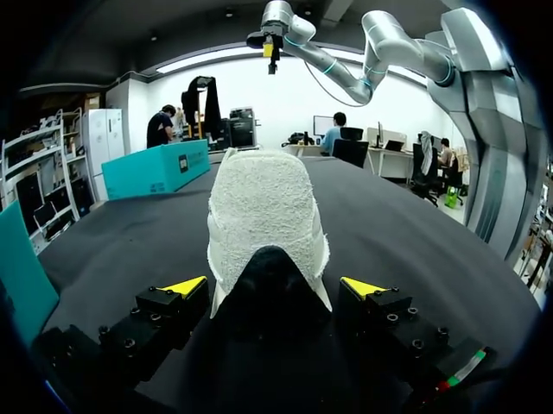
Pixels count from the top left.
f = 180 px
[request] depth check: the spot at pixel (422, 128) beyond the spot at pixel (148, 208)?
A. No B. Yes
[reply] B
[request] At what distance from the camera does the spot at pixel (168, 96) appear?
A. 1.35 metres B. 2.59 metres C. 0.37 metres D. 0.70 metres
[reply] B
[request] camera-to-spot at pixel (259, 63) minus camera-to-spot at pixel (199, 146)?
A. 0.55 metres B. 1.00 metres C. 0.31 metres D. 1.80 metres
[reply] D
[request] Which is nearer to the camera, would you say: the spot at pixel (240, 83) or the spot at pixel (349, 225)?
A. the spot at pixel (349, 225) B. the spot at pixel (240, 83)
[reply] A
[request] Not the pixel distance, the real one: how far is the spot at pixel (148, 208) from the spot at pixel (259, 63)?
A. 5.95 metres B. 1.90 metres C. 1.07 metres D. 3.36 metres
[reply] D
